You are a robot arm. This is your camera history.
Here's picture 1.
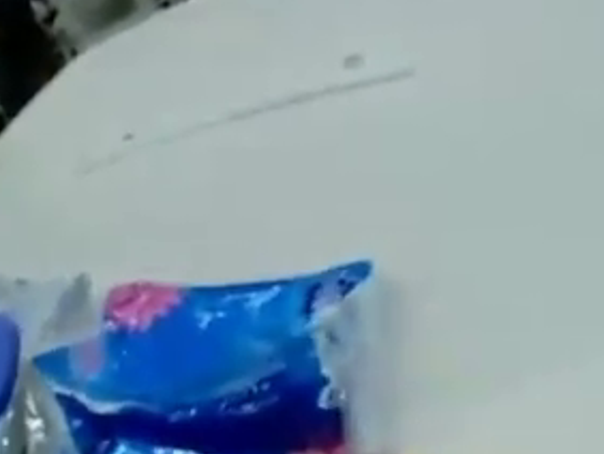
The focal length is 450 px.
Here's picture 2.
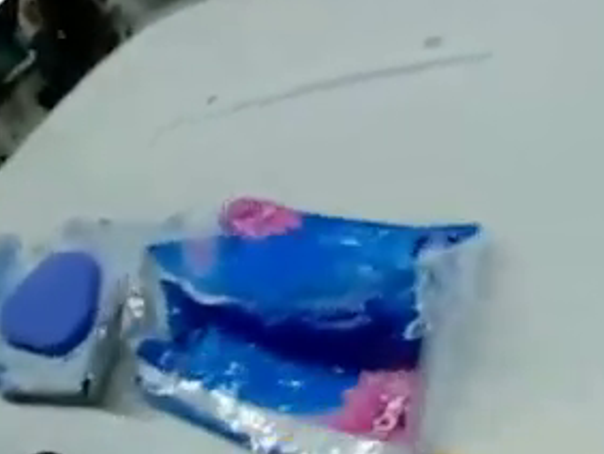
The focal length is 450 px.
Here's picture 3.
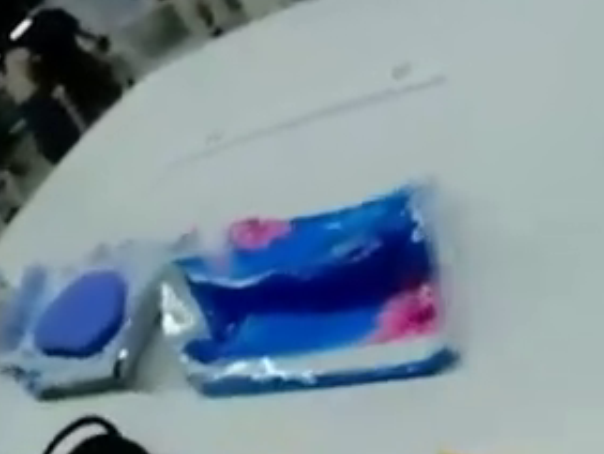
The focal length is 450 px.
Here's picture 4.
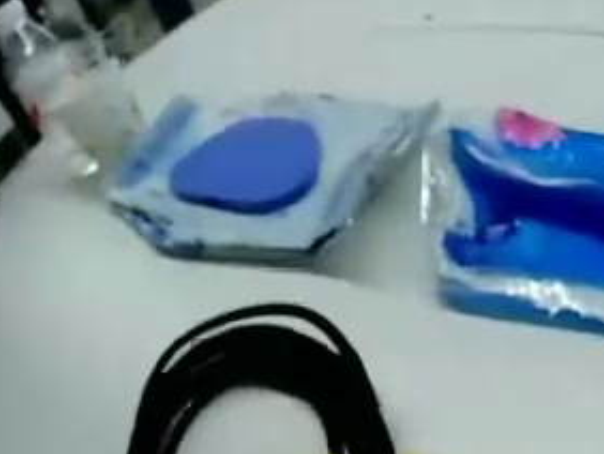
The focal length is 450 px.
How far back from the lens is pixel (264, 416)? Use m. 0.150 meters
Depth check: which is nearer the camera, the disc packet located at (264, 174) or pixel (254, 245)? Pixel (254, 245)
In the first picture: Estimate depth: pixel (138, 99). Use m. 0.438 meters
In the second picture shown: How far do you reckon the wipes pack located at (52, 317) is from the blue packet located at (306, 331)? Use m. 0.173 meters
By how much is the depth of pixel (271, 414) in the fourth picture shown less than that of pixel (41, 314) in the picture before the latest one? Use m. 0.177 meters
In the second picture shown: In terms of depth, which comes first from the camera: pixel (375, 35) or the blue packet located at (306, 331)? The blue packet located at (306, 331)
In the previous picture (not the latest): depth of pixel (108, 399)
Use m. 0.231 meters
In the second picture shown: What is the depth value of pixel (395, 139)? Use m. 0.239 meters
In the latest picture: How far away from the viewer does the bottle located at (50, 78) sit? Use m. 0.320 meters
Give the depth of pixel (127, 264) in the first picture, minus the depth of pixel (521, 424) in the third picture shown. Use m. 0.109 meters
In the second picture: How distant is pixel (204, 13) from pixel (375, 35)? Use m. 0.535 meters
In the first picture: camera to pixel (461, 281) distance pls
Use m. 0.149 meters
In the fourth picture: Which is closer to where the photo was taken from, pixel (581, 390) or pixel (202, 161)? Pixel (581, 390)
